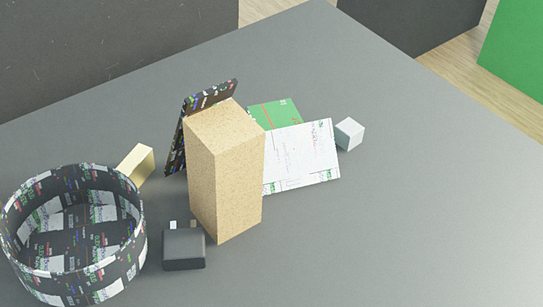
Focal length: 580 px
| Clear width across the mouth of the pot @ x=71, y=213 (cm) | 13.6 |
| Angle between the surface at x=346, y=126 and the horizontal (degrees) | 0 |
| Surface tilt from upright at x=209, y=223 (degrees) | 0 |
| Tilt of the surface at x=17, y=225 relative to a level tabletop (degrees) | 88 |
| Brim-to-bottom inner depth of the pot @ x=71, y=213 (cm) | 6.4 |
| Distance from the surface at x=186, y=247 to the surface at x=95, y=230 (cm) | 11.2 |
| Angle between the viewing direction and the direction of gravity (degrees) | 44 |
